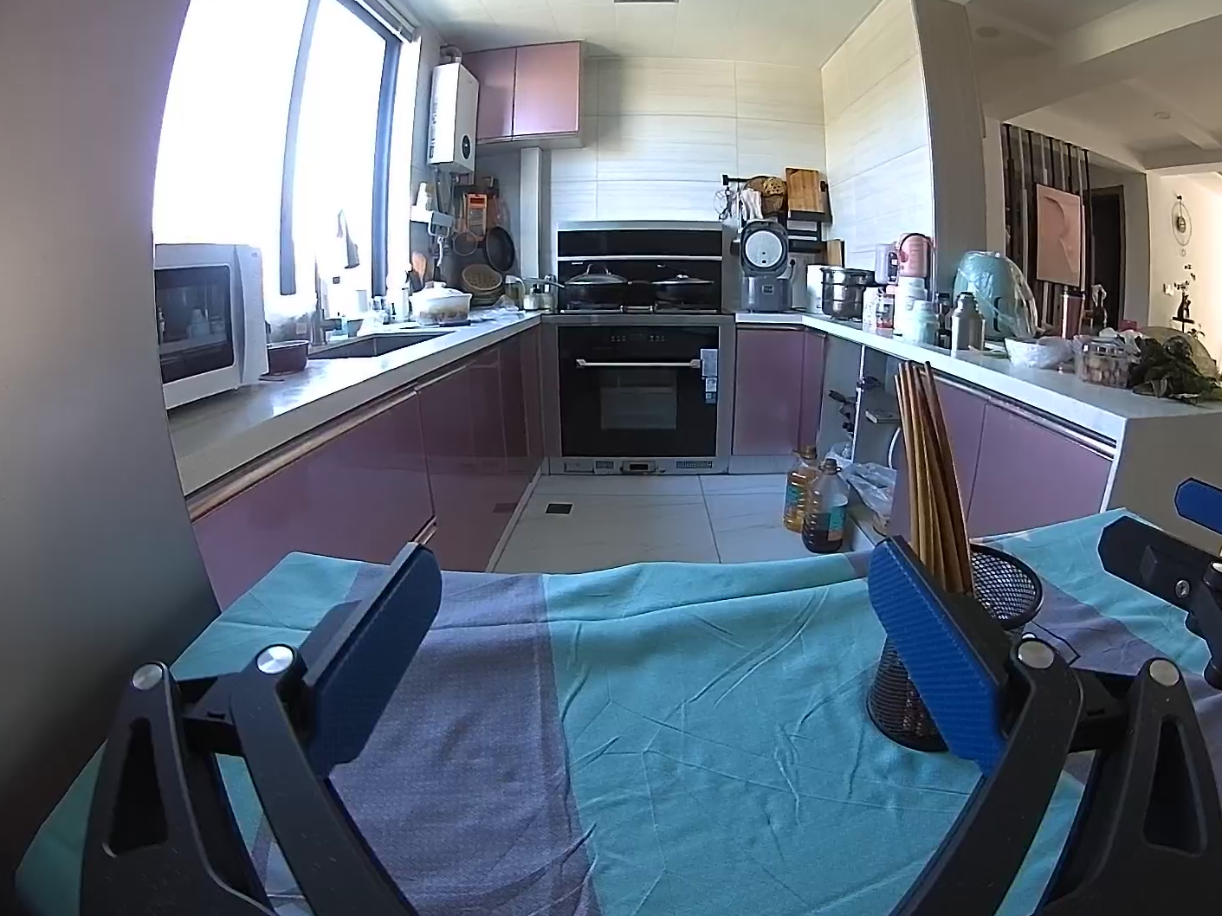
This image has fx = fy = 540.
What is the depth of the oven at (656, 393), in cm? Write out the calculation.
True span ≈ 88.1 cm
Endpoints: (547, 393), (732, 393)
Span in pixels = 732 - 547 = 185 px
Distance = focal length × true span / span in pixels = 540 × 88.1 / 185 = 257.2 cm
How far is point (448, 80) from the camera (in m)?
2.132
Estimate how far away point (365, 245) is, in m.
2.063
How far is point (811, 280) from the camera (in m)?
2.492
